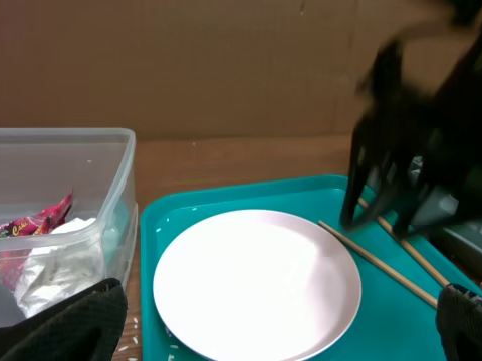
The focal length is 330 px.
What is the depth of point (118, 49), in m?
0.501
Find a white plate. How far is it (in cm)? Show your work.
Position in the image: (258, 289)
Edges: (154, 285), (360, 285)
Span in the image = 360 - 154 = 206 px
True span: about 18.3 cm
Depth = focal length * true span / span in the image = 330 * 18.3 / 206 = 29.3 cm
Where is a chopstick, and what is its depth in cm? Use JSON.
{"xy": [360, 251], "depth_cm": 36.2}
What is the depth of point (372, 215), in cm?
23.2
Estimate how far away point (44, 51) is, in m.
0.479
